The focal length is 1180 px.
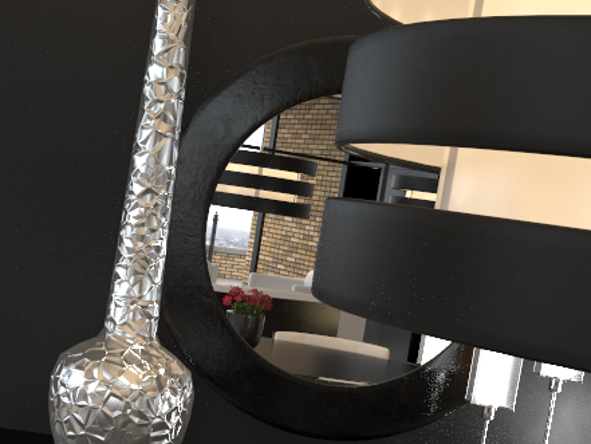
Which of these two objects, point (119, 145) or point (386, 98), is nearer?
point (386, 98)

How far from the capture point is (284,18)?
3.16 metres

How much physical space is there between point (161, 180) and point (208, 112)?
443 millimetres

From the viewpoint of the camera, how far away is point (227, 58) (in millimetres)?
3144

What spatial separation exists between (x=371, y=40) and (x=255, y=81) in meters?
2.44

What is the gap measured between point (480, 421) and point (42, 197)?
4.36 feet

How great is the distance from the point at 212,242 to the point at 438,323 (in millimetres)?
2545

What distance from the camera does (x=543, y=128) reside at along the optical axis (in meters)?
0.58

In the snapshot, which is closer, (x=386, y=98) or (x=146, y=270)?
(x=386, y=98)

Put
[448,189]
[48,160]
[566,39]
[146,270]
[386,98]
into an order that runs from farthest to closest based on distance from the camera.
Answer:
[48,160], [146,270], [448,189], [386,98], [566,39]

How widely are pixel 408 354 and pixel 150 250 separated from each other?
33.4 inches

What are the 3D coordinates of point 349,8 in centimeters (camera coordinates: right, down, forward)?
(14, -55, 317)

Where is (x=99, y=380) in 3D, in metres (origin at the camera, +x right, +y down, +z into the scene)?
(-0.44, 0.35, 2.62)

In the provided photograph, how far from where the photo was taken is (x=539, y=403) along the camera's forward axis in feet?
10.7

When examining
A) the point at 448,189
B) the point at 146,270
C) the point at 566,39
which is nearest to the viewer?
the point at 566,39

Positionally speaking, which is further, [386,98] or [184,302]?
[184,302]

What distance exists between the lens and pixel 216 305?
3.13 meters

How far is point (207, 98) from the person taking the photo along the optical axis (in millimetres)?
3116

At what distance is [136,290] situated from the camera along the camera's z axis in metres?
2.71

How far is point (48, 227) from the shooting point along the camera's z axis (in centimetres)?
311

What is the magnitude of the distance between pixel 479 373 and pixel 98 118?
1176 millimetres

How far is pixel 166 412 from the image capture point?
105 inches

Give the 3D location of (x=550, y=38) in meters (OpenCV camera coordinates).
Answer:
(0.12, -0.09, 0.58)
